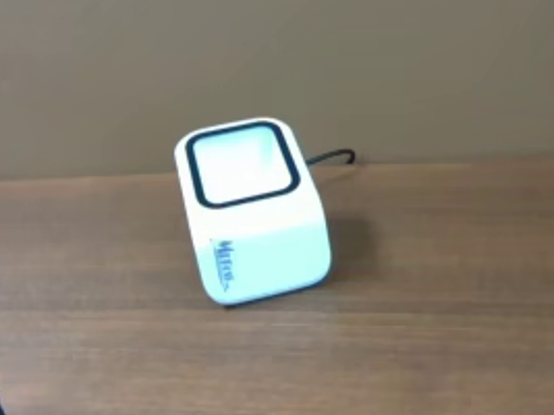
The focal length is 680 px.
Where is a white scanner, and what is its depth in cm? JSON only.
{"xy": [247, 185], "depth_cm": 46.2}
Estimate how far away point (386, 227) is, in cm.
52.7
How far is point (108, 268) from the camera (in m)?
0.521
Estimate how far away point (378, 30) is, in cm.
58.2
